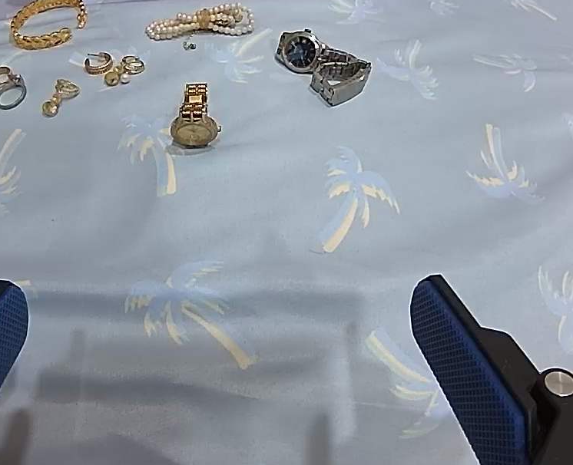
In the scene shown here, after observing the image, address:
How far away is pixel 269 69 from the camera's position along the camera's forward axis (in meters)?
0.268

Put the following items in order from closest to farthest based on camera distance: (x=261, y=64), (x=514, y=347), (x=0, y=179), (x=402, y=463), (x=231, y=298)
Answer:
(x=514, y=347) → (x=402, y=463) → (x=231, y=298) → (x=0, y=179) → (x=261, y=64)

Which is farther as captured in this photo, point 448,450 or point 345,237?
point 345,237

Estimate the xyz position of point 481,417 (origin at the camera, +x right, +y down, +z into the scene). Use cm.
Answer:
(3.9, 3.8, 8.4)

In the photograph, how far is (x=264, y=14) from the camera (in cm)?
29.6

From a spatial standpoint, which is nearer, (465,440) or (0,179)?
(465,440)

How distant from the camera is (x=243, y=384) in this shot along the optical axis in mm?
171

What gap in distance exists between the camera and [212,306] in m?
0.187

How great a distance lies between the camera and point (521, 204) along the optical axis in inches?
8.86

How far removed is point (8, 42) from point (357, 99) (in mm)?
240

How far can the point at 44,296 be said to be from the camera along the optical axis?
18.0cm

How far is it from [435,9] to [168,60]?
20.5 cm

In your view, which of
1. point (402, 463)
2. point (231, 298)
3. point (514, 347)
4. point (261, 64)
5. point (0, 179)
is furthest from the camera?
point (261, 64)

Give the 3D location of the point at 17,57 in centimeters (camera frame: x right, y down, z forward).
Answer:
(-17.6, -11.2, 26.2)

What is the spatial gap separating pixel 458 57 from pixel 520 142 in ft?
0.253

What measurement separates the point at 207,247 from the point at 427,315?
0.113m

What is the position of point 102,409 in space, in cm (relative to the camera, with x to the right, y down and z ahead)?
(-6.5, 6.8, 15.9)

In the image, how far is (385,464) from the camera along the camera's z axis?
158mm

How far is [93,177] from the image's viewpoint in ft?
0.709

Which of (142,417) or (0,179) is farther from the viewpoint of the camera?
(0,179)

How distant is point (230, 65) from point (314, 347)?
172mm

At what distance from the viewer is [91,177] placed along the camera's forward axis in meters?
0.216

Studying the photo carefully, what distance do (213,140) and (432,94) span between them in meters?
0.132
